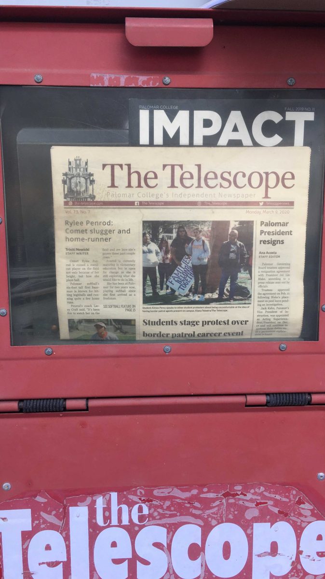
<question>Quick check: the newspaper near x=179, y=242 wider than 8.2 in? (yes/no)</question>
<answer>yes</answer>
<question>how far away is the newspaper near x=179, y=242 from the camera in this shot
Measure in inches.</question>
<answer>24.4</answer>
